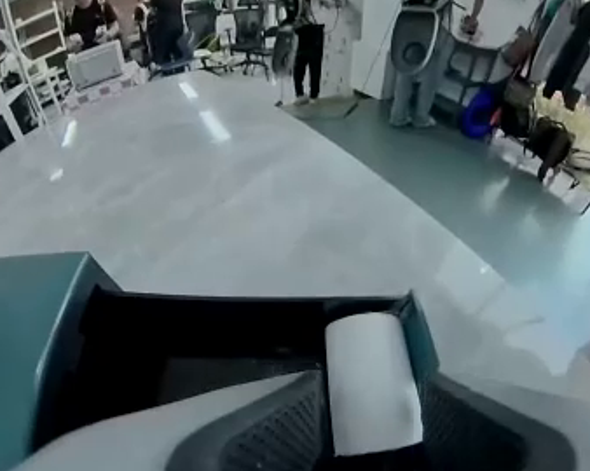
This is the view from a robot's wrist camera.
Question: Depth to the spot at pixel column 535, row 164, please.
(A) 3.0 meters (B) 5.2 meters (C) 1.7 meters (D) 1.0 meters
Answer: C

Question: Give the depth of the spot at pixel column 569, row 211 relative to the camera.
(A) 0.5 meters (B) 1.3 meters (C) 0.3 meters (D) 0.8 meters
Answer: B

Question: What is the depth value of the spot at pixel column 559, row 136?
(A) 2.8 meters (B) 1.3 meters (C) 0.6 meters
Answer: B

Question: Roughly how much farther back than the spot at pixel column 339, row 342 is the spot at pixel column 294, row 70?
(A) 1.7 meters (B) 2.6 meters
Answer: B

